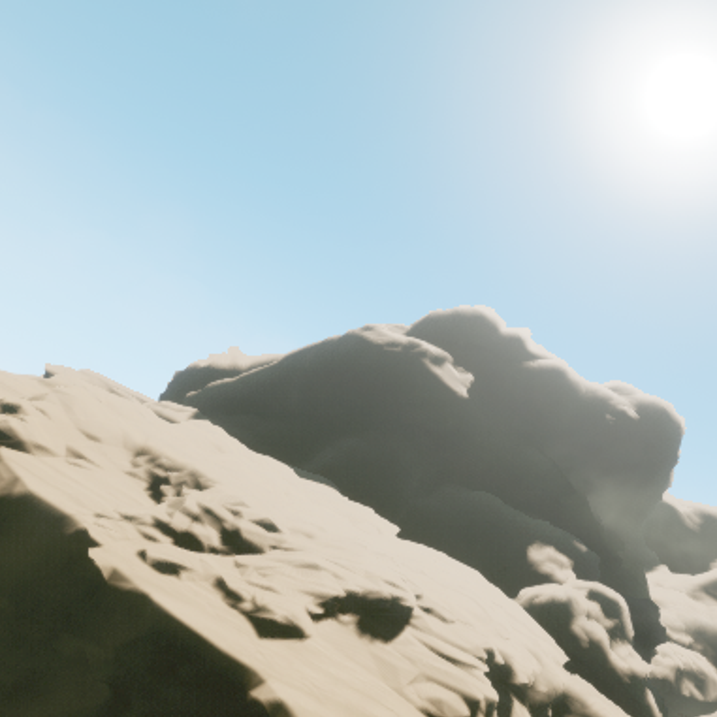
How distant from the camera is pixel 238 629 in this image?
14.2m

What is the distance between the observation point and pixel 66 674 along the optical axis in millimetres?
13735

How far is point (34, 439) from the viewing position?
1896 cm

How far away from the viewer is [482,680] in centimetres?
1640

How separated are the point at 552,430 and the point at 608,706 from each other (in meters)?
41.1

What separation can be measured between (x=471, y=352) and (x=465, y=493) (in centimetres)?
2029

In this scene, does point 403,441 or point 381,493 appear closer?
point 381,493

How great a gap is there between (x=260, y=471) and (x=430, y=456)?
84.0 ft

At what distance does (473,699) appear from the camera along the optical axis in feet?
49.8

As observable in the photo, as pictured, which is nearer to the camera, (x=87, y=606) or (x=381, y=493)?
(x=87, y=606)

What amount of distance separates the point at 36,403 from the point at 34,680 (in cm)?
935

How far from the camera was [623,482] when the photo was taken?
57.0 metres

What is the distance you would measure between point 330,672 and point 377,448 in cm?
3415

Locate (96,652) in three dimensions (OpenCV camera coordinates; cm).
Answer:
(-574, 658, 1355)

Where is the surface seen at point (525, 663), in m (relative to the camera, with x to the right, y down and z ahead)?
(6.33, 11.54, 20.71)

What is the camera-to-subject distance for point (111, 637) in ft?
44.9

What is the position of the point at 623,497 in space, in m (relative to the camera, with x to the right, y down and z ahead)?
(27.48, 14.24, 57.51)

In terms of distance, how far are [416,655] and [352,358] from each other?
42.2 meters

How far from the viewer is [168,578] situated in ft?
50.6

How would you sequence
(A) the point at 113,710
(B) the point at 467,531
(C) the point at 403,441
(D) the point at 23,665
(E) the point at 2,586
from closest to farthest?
(A) the point at 113,710, (D) the point at 23,665, (E) the point at 2,586, (B) the point at 467,531, (C) the point at 403,441

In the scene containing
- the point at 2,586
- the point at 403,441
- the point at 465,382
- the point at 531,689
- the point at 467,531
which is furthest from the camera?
the point at 465,382

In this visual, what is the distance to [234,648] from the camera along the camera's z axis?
1309 centimetres

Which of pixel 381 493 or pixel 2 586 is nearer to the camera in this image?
pixel 2 586
